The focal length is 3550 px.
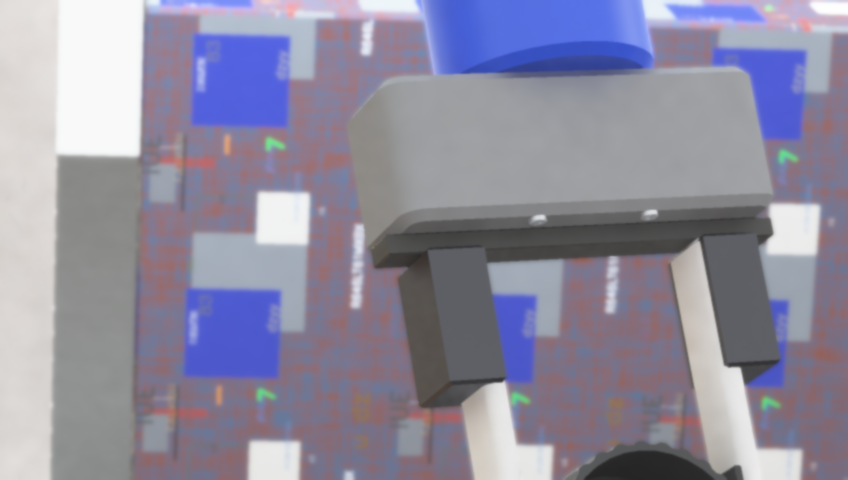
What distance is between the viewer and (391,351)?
3.730 meters

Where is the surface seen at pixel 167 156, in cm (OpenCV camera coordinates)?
(-26.5, -8.6, 365.8)

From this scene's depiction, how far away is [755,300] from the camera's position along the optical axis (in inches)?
39.05

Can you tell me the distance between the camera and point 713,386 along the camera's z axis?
0.989m

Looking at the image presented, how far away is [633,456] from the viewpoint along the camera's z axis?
0.966 m

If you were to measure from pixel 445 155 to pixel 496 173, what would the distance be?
15 millimetres

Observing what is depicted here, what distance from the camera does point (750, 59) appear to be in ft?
12.108

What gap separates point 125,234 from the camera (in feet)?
17.474

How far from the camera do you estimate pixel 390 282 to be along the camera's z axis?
146.14 inches

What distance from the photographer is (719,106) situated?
1001mm

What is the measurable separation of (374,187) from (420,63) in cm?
268.8

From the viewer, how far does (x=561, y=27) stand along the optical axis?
978 mm

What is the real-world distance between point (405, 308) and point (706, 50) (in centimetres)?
273.1

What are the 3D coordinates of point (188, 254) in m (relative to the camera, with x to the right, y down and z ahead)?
(-0.245, 0.015, 3.685)

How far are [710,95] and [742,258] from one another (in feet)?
0.155

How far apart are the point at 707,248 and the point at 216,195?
8.849 feet

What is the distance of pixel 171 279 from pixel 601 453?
2.752 m

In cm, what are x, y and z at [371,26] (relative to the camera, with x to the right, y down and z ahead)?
(-5.4, -21.9, 364.5)
